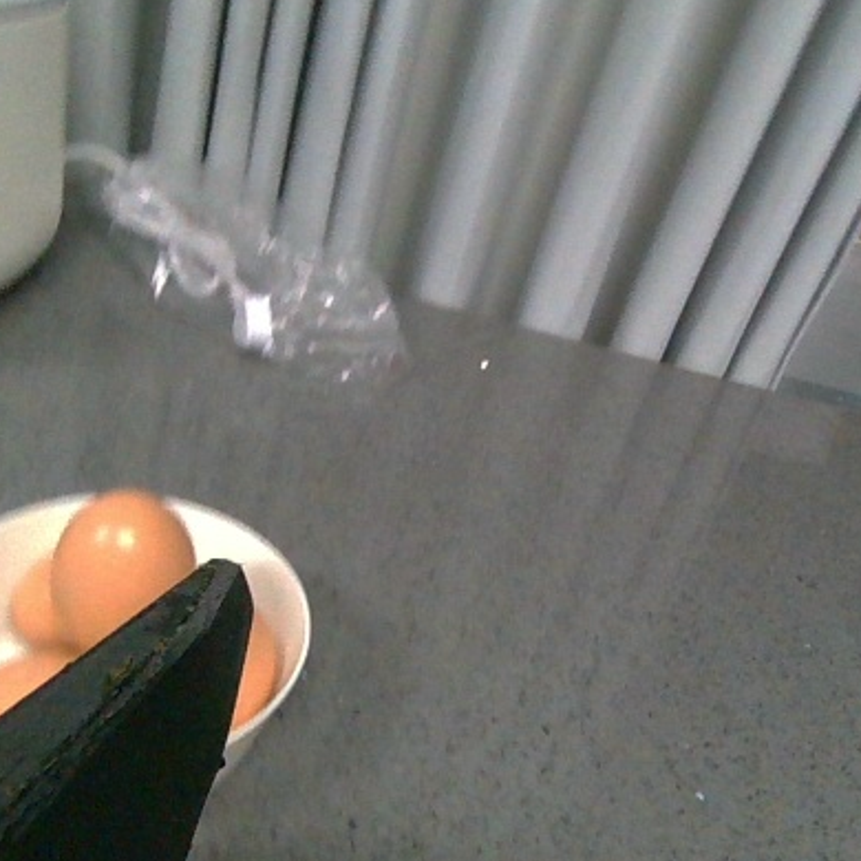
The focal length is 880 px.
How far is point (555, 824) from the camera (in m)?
0.32
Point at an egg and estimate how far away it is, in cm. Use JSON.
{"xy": [124, 553], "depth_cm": 26.6}
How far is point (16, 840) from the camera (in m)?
0.06
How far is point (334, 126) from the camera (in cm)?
63.0
